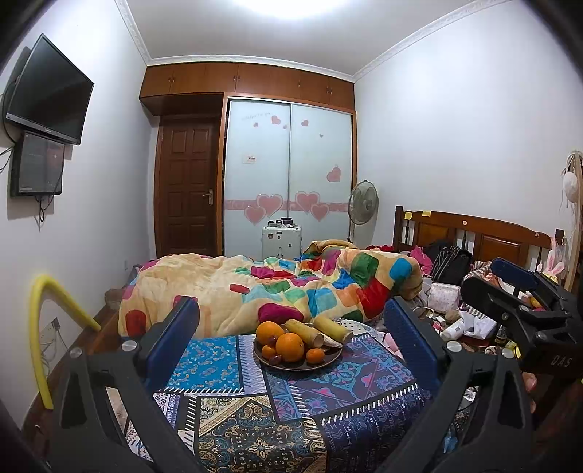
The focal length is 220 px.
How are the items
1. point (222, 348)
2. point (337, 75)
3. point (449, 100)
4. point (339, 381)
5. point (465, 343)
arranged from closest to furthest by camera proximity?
point (339, 381) < point (222, 348) < point (465, 343) < point (449, 100) < point (337, 75)

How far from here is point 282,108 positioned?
219.7cm

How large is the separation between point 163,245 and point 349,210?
2.342 metres

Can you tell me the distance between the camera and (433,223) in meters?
1.433

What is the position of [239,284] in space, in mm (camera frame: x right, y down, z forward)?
(-226, 214, 919)

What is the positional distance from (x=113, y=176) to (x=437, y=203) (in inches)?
106.98

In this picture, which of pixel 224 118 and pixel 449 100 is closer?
pixel 449 100

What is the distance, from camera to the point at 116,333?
0.565 metres

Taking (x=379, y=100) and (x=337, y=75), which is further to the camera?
(x=337, y=75)

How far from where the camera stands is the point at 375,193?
6.730 feet

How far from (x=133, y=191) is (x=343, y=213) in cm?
242.9

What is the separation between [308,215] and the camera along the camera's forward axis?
2439 mm

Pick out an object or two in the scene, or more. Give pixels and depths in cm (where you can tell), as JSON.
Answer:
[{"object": "dark plate", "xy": [321, 365], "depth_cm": 38.1}, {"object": "colourful quilt", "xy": [277, 287], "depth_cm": 93.1}, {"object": "patterned cloth", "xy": [277, 411], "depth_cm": 27.4}, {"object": "yellow curved tube", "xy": [34, 327]}, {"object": "wooden headboard", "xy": [470, 237], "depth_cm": 113.8}]

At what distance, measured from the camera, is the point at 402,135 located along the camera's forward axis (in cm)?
171.4

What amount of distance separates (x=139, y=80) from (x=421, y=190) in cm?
301.0

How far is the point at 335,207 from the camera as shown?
2.510 metres

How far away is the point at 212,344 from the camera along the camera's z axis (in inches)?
18.10

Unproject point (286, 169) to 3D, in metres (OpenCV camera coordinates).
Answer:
(-0.059, -0.693, 2.316)
